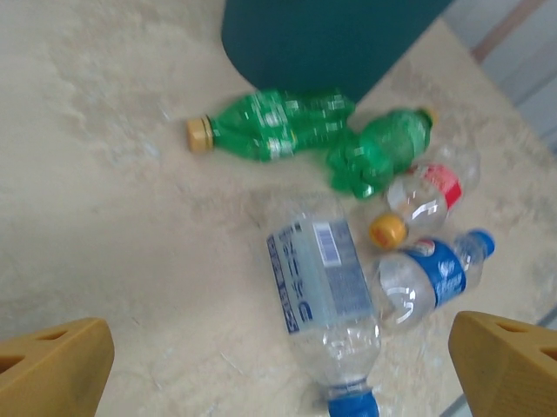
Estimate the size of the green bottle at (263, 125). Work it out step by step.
True size ≈ 14.9 cm
Endpoints: (186, 125), (345, 125)
Size in the image = 345 - 186 = 159 px
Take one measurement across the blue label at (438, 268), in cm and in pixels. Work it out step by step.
True size ≈ 5.1 cm
Endpoints: (421, 240), (455, 295)
Size in the image = √((455 - 421)² + (295 - 240)²) = 65 px
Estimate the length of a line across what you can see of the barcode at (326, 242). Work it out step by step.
True size ≈ 3.2 cm
Endpoints: (321, 223), (333, 265)
Size in the image = √((333 - 321)² + (265 - 223)²) = 44 px
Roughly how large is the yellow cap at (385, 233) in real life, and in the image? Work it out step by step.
True size ≈ 3.1 cm
Endpoints: (375, 244), (400, 219)
Size in the image = √((400 - 375)² + (244 - 219)²) = 35 px
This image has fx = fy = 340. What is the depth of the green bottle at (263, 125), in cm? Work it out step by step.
Distance from the camera = focal length · true size / size in the image = 340 · 14.9 / 159 = 31.9 cm
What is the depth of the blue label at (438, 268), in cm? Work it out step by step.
Distance from the camera = focal length · true size / size in the image = 340 · 5.1 / 65 = 26.7 cm
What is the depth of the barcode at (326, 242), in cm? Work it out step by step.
Distance from the camera = focal length · true size / size in the image = 340 · 3.2 / 44 = 24.7 cm
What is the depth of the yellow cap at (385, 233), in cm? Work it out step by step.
Distance from the camera = focal length · true size / size in the image = 340 · 3.1 / 35 = 30.1 cm
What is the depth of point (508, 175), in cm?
45.9
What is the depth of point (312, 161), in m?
0.351
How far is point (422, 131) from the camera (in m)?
0.336
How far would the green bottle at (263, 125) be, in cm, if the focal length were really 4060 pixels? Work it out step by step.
Distance from the camera = focal length · true size / size in the image = 4060 · 14.9 / 159 = 380.5 cm
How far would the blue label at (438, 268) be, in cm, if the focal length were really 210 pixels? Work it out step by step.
Distance from the camera = focal length · true size / size in the image = 210 · 5.1 / 65 = 16.5 cm
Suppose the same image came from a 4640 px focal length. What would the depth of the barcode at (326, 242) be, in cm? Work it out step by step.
Distance from the camera = focal length · true size / size in the image = 4640 · 3.2 / 44 = 337.5 cm
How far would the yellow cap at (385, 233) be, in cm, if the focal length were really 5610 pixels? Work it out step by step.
Distance from the camera = focal length · true size / size in the image = 5610 · 3.1 / 35 = 496.9 cm
